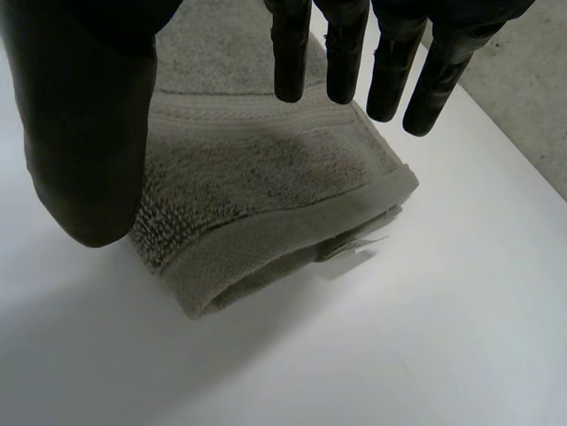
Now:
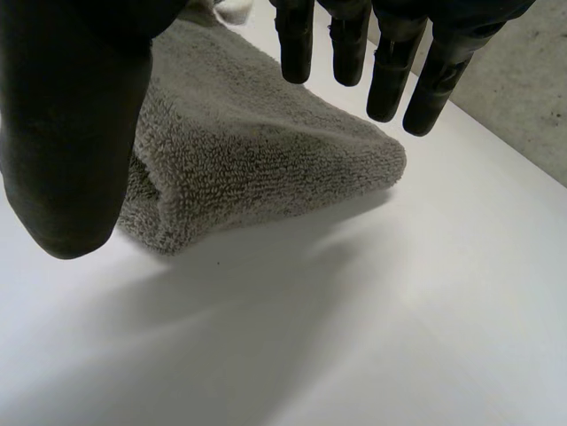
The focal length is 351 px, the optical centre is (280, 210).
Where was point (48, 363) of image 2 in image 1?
out of view
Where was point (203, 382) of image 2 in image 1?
out of view
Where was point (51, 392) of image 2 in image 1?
out of view
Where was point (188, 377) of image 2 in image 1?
out of view
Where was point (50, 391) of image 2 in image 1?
out of view
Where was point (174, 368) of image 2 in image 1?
out of view
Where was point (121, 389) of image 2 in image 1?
out of view
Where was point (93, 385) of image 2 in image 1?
out of view
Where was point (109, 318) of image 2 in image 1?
out of view
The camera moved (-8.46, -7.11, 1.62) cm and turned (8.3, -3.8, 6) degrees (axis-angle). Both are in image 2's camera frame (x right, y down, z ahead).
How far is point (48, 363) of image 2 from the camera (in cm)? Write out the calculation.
Same point in image 1: out of view, so can't triangulate
Depth ≈ 12.4 cm
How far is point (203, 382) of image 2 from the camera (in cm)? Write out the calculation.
Same point in image 1: out of view, so can't triangulate
Depth ≈ 13.7 cm
